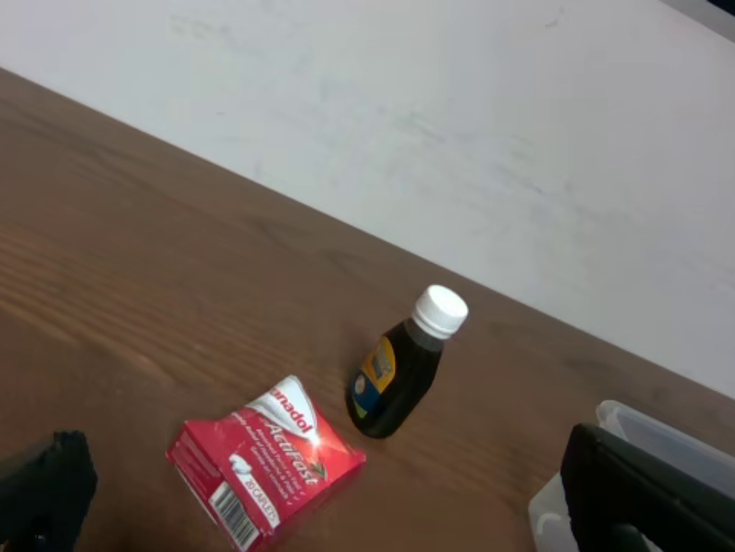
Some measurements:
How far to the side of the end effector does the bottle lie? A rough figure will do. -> Right by 5 cm.
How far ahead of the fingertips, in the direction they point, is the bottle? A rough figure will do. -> ~19 cm.
